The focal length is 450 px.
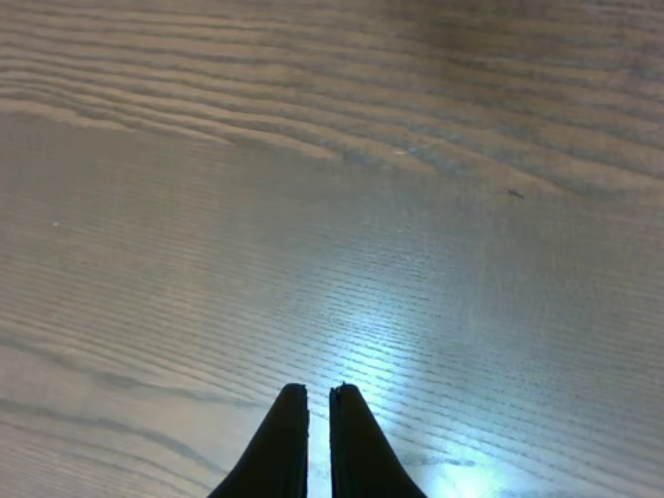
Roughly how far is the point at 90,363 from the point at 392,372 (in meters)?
0.24

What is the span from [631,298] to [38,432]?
46.3 centimetres

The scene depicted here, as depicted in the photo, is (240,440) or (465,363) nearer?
(465,363)

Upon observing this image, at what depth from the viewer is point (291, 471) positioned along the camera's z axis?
0.06 meters

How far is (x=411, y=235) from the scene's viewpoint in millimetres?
286

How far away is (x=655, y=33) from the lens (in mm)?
243

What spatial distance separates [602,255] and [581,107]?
86 mm

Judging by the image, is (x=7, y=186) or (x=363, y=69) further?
(x=7, y=186)

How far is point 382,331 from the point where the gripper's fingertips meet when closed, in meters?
0.21

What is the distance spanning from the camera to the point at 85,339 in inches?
13.93

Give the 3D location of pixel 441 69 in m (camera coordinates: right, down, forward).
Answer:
(0.066, -0.107, 0.269)

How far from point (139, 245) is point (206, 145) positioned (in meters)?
0.09

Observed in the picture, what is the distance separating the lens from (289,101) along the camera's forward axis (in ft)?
0.96

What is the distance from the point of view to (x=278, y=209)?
0.994 ft

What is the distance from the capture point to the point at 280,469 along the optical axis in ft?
0.20

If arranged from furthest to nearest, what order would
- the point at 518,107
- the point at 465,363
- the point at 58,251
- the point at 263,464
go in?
the point at 58,251 → the point at 465,363 → the point at 518,107 → the point at 263,464

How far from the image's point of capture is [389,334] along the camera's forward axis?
0.30 metres

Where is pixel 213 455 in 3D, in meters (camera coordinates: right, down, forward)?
(-0.091, 0.159, 0.342)

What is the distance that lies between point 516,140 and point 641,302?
4.67 inches

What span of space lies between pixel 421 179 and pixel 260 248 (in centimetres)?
11.7

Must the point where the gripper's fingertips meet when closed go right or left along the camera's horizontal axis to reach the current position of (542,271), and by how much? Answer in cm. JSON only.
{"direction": "right", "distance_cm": 13.0}

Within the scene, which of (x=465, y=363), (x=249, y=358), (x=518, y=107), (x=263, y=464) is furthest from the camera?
(x=249, y=358)

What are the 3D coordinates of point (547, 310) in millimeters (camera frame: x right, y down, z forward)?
(131, 38, 275)

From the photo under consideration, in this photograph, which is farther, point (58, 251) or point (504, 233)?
point (58, 251)

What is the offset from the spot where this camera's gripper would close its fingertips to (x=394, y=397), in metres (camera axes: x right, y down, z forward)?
(0.045, 0.067, 0.208)

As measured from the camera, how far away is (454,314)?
287 millimetres

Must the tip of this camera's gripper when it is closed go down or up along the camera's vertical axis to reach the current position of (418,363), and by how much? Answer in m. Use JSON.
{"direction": "down", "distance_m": 0.041}
